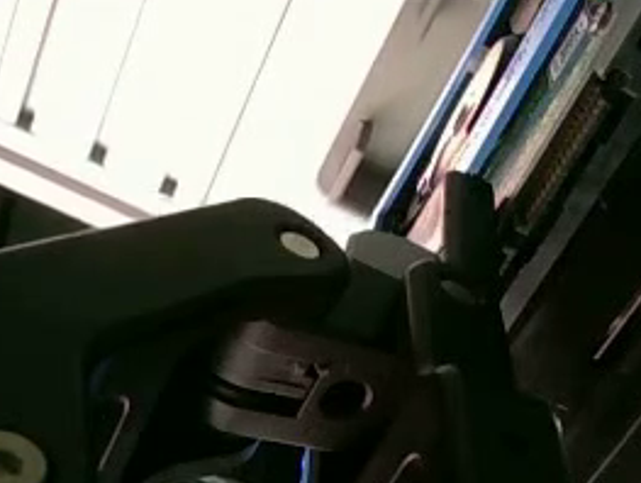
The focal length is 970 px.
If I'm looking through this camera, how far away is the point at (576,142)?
138 millimeters
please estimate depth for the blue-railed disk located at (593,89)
136 millimeters
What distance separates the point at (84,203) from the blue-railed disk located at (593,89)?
454 millimeters
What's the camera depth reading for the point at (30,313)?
88 millimeters
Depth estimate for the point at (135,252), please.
101 millimeters
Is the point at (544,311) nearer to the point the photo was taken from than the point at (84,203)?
yes
